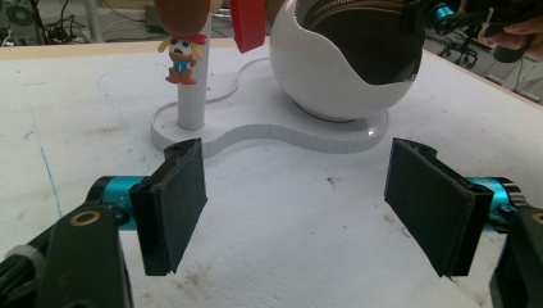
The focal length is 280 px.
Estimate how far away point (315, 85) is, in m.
0.223
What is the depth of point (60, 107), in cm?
21.9
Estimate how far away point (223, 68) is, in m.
0.328
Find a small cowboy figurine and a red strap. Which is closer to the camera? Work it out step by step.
Small cowboy figurine: pixel (183, 46), depth ≈ 14.2 cm
Red strap: pixel (254, 18), depth ≈ 17.2 cm
Depths: 14.2 < 17.2
Closer: small cowboy figurine
